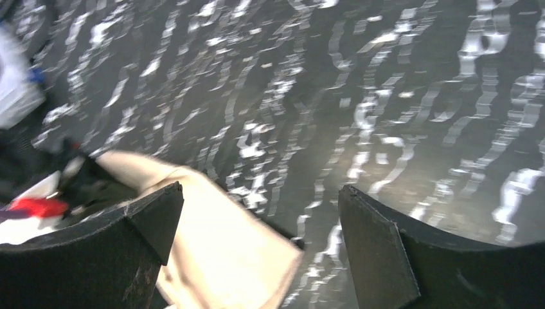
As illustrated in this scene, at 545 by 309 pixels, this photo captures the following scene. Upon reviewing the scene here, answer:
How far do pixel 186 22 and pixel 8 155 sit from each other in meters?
0.25

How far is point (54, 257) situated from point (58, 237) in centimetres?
2.1

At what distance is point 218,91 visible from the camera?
34.2 centimetres

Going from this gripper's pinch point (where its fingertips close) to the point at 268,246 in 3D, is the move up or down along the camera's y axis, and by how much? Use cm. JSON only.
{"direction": "down", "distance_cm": 7.3}

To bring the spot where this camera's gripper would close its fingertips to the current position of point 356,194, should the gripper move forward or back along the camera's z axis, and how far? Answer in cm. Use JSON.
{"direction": "back", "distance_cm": 2.8}

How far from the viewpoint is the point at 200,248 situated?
311mm

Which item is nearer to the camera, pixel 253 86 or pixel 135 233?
pixel 135 233

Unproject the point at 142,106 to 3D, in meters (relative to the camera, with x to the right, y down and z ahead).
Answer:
(-0.176, -0.069, 0.376)

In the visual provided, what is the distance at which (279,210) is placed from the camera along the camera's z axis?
30.0cm

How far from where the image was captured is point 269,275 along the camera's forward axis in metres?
0.28

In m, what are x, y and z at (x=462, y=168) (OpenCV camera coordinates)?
(0.172, 0.011, 0.251)

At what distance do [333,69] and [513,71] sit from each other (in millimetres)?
160

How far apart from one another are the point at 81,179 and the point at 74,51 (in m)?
0.30

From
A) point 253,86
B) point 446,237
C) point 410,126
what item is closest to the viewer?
point 446,237

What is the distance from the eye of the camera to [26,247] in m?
0.07

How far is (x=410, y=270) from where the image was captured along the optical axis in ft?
0.24

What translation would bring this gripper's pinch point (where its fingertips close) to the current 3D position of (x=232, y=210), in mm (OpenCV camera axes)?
(-36, 41, 155)

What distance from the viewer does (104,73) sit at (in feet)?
1.33

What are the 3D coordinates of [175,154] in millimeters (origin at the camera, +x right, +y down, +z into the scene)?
(-122, -4, 350)

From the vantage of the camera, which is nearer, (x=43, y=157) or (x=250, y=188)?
(x=43, y=157)

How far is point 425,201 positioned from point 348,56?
16.6cm

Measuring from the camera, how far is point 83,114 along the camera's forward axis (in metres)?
0.41

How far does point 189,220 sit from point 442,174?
10.46 inches

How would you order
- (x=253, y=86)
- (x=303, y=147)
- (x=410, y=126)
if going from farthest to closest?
(x=253, y=86)
(x=303, y=147)
(x=410, y=126)

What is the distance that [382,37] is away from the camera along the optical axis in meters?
0.29

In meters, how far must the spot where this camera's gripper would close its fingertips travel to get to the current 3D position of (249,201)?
0.17
